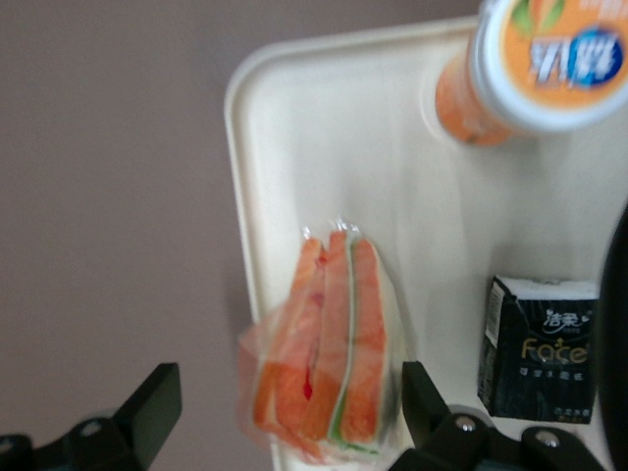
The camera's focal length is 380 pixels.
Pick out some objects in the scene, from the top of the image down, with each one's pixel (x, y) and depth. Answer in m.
white plastic tray: [320, 130], 0.209 m
black tissue pack: [536, 362], 0.190 m
wrapped sandwich: [326, 385], 0.140 m

